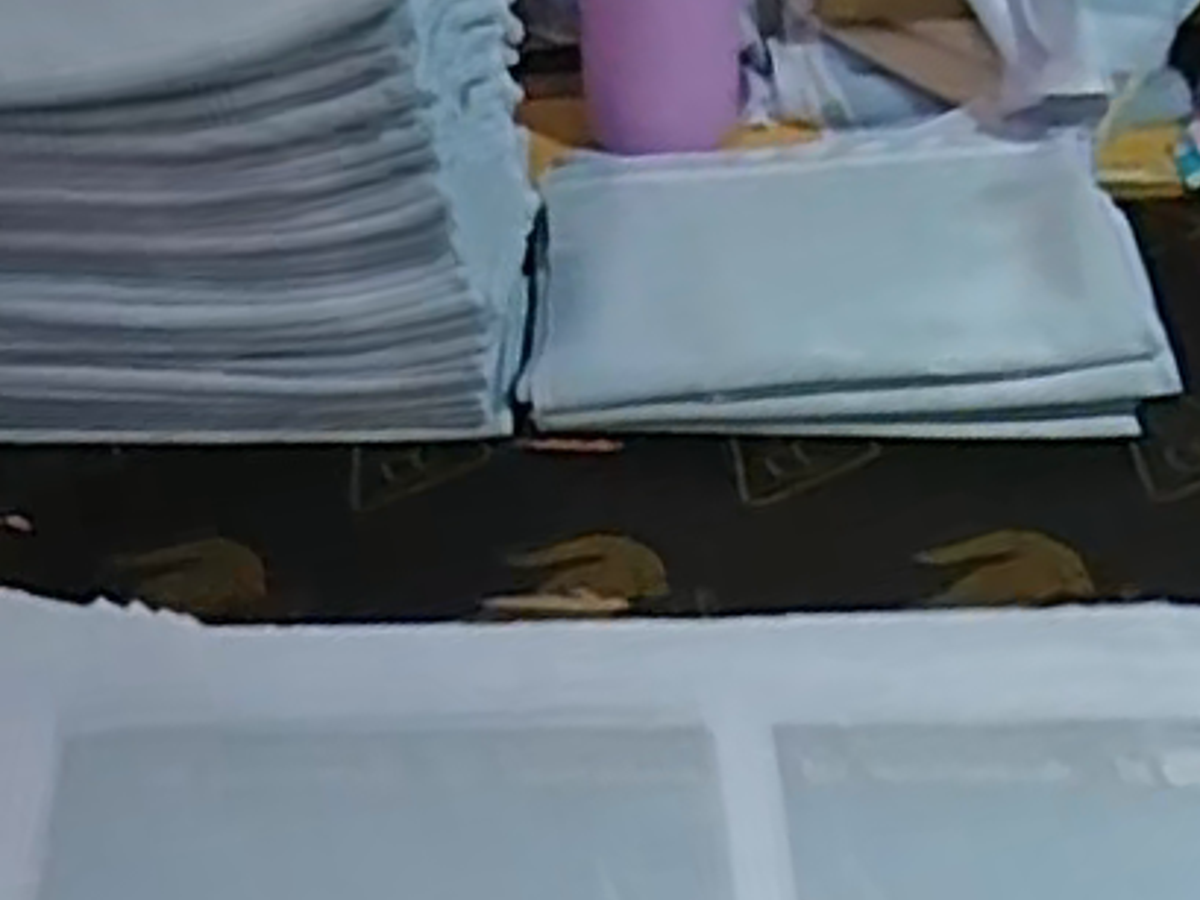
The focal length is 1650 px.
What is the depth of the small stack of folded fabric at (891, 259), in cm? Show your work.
Edge pixels: (536, 276), (1147, 276)
True span ≈ 32.8 cm
Span in pixels = 1147 - 536 = 611 px
Depth = focal length × true span / span in pixels = 1650 × 32.8 / 611 = 88.6 cm
